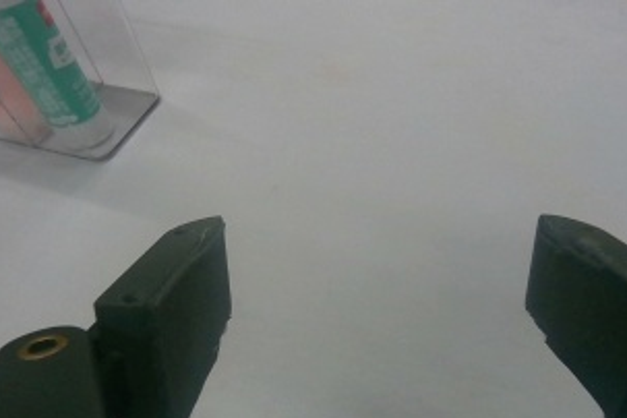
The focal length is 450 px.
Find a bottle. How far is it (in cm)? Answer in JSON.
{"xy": [17, 23], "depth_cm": 17.2}
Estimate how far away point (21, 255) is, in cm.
19.8
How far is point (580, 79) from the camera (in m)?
0.263
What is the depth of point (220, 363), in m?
0.166
